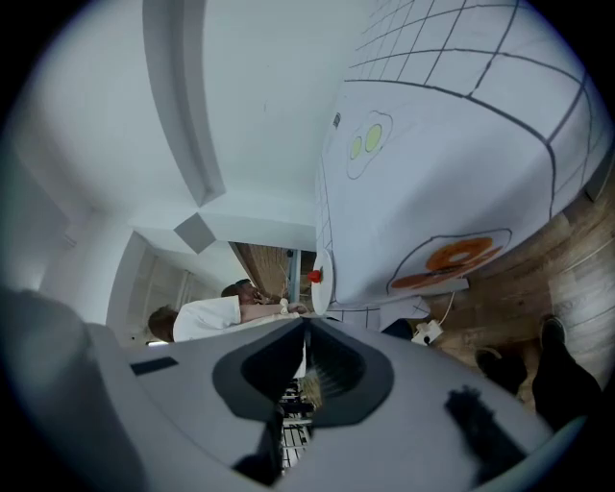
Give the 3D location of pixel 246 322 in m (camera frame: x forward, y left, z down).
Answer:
(0.529, 0.256, 0.324)

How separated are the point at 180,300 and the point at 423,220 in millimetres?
3358

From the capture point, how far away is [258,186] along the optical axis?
0.842 m

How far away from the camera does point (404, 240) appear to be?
0.313 ft

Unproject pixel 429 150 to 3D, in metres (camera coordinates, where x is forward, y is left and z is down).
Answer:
(0.074, -0.084, -0.065)

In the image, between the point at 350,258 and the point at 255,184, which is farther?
the point at 255,184

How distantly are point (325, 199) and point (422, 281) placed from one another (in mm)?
331

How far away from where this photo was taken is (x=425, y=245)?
78 mm

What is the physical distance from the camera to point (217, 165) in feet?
2.255

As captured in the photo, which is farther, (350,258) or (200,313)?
(200,313)

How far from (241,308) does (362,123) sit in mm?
705

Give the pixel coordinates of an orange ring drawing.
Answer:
(452,259)

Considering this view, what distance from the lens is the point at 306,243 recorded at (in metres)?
1.113

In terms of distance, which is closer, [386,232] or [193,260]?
[386,232]

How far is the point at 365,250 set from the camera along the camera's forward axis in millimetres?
155

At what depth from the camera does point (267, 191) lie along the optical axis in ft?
2.889

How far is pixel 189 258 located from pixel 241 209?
1.538 m

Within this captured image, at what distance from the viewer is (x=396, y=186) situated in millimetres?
110
